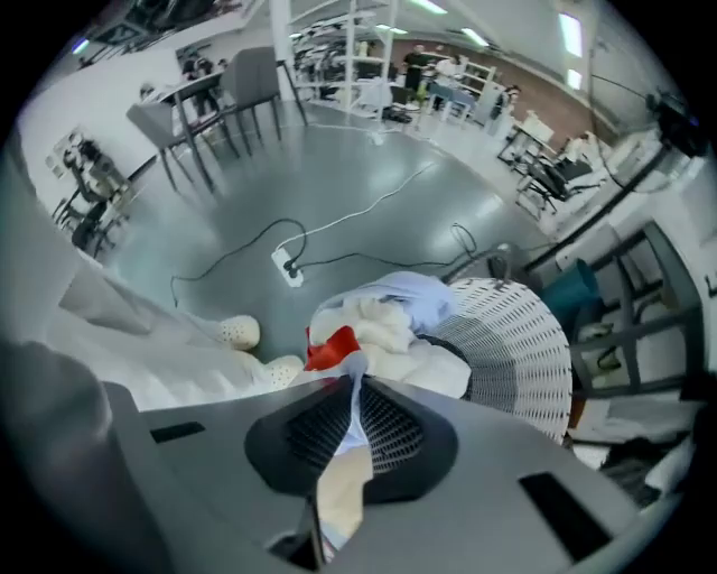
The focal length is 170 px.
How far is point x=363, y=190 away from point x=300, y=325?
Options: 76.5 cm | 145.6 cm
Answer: 76.5 cm
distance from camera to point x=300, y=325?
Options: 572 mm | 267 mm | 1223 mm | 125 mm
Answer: 572 mm
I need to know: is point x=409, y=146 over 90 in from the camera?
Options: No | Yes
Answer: No
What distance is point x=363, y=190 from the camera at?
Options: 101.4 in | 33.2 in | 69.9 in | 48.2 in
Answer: 33.2 in
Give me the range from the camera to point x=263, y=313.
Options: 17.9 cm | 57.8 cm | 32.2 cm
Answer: 57.8 cm
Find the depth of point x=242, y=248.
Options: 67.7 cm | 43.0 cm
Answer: 67.7 cm
